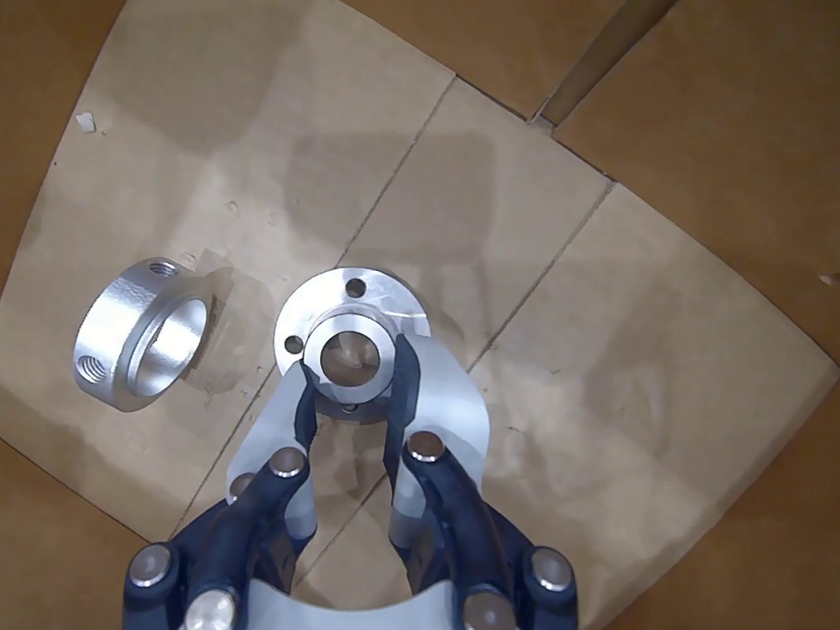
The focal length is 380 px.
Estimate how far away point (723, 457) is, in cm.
13.7
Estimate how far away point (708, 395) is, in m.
0.133
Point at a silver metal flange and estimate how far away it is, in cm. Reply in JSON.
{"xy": [339, 321], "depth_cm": 12.5}
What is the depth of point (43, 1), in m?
0.096
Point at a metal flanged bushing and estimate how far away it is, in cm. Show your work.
Location: (139, 336)
Edges: (103, 401), (179, 264)
Apparent size = √((179 − 103)² + (401 − 264)²) = 157 px
Actual size ≈ 4.5 cm
Depth = focal length × actual size / apparent size = 380 × 4.5 / 157 = 10.9 cm
